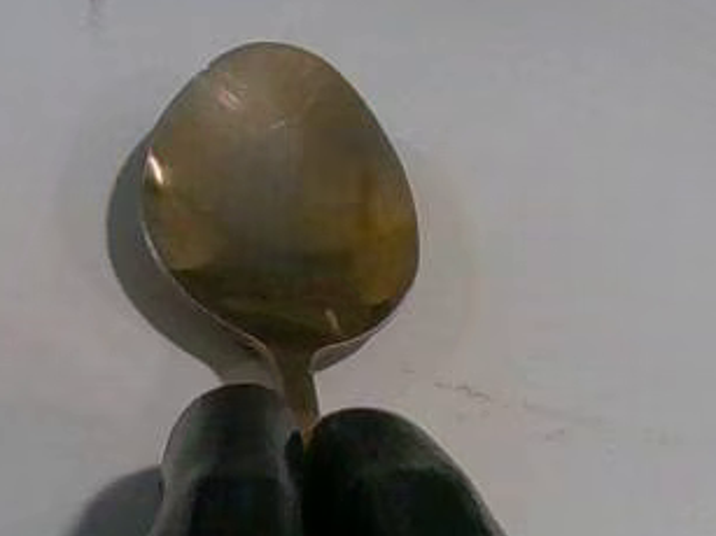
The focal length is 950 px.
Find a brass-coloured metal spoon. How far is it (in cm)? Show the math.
Location: (281, 220)
Endpoints: (173, 99), (391, 316)
Span in pixels = sqrt((391 - 173)^2 + (316 - 99)^2) = 308 px
Real span: about 4.1 cm
Depth = focal length * real span / span in pixels = 950 * 4.1 / 308 = 12.6 cm
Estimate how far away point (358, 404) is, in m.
0.120
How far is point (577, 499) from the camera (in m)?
0.115
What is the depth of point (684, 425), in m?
0.123
